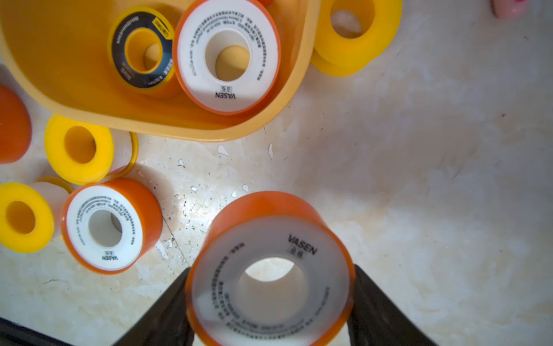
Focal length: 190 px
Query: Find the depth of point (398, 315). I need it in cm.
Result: The distance from the camera to point (398, 315) comes out to 6.5 centimeters.
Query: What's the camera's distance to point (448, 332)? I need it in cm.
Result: Point (448, 332) is at a depth of 17.1 centimeters.
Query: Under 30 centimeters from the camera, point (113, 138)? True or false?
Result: True.
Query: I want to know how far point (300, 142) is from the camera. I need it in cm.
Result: Point (300, 142) lies at roughly 15.9 centimeters from the camera.
